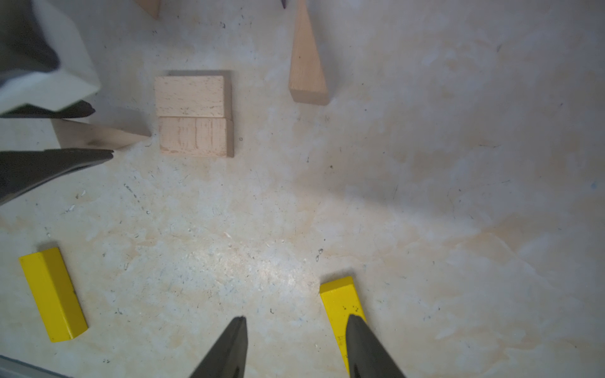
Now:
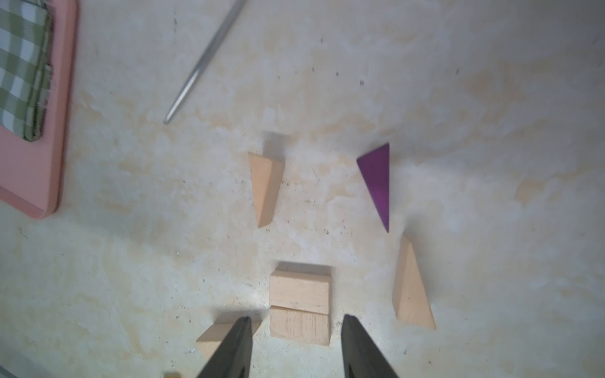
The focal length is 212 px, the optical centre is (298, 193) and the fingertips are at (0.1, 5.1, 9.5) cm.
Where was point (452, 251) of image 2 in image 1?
[352, 31]
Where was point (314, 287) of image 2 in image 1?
[207, 84]
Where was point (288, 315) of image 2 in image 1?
[181, 123]
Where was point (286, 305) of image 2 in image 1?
[175, 112]
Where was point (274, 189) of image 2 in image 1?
out of view
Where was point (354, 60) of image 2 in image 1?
out of view
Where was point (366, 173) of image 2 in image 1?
out of view
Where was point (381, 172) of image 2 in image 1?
out of view
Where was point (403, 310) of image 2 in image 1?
[293, 74]
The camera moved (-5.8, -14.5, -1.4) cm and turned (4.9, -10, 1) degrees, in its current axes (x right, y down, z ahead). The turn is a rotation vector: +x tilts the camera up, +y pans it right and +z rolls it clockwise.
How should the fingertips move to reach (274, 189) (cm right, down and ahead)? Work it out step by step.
In image 1: out of view, so can't triangulate
Depth ≈ 20.2 cm
Right of the camera = (x - centre x) * depth / focal length = (274 - 298) * 20.2 / 212 = -2.3 cm
Down from the camera = (y - centre y) * depth / focal length = (189 - 193) * 20.2 / 212 = -0.4 cm
From the fingertips = (right, down, depth) - fingertips = (-2.3, -0.4, 20.2) - (0.1, 5.1, 9.5) = (-2.4, -5.5, 10.7) cm
Between the fingers? no
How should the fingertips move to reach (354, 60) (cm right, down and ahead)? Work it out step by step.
In image 1: out of view, so can't triangulate
Depth ≈ 18.4 cm
Right of the camera ≈ 4.9 cm
Down from the camera ≈ -10.8 cm
From the fingertips = (right, down, depth) - fingertips = (4.9, -10.8, 18.4) - (0.1, 5.1, 9.5) = (4.8, -15.9, 8.9) cm
Between the fingers? no
